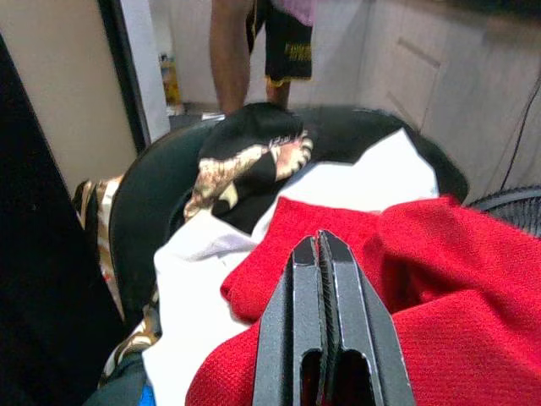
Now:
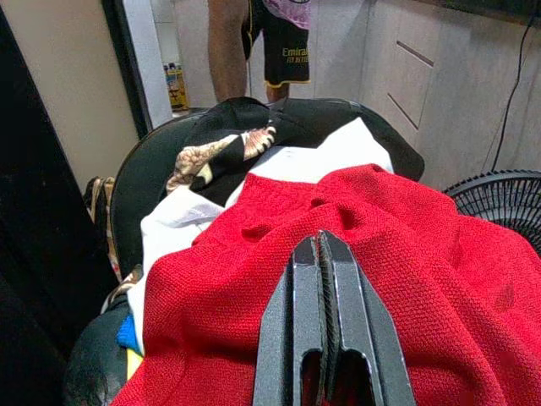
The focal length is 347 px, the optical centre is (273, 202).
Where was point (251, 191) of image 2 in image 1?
[286, 218]
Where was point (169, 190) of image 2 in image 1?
[187, 216]
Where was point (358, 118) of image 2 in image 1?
[400, 133]
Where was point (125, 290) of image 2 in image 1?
[139, 348]
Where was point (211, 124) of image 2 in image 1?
[230, 134]
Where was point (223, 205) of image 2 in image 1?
[250, 234]
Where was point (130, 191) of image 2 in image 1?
[133, 208]
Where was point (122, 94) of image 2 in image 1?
[114, 88]
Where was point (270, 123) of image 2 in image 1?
[304, 136]
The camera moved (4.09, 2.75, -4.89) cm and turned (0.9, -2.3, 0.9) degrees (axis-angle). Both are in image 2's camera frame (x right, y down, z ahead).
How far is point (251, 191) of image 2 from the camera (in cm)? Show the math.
Same point in image 1: (286, 218)
Lens distortion: small
With the camera's turn undone = (286, 218) rotated by (-0.9, 2.3, -0.9) degrees = (300, 223)
Parallax in x = 300 - 251 = 49 px
Pixels from centre = 300 - 273 = 27 px
Depth = (focal length × move right - pixels from centre × move ahead) / parallax = (347 × 4.09 - 27 × (-4.89)) / 49 = (1419.23 - (-132.03)) / 49 = 1551.26 / 49 = 31.7 cm
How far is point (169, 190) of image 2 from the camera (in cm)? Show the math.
Same point in image 1: (187, 216)
Lens distortion: small
With the camera's turn undone = (187, 216) rotated by (-0.9, 2.3, -0.9) degrees = (202, 223)
Parallax in x = 202 - 169 = 33 px
Pixels from centre = 202 - 273 = -71 px
Depth = (focal length × move right - pixels from centre × move ahead) / parallax = (347 × 4.09 - (-71) × (-4.89)) / 33 = (1419.23 - 347.19) / 33 = 1072.04 / 33 = 32.5 cm
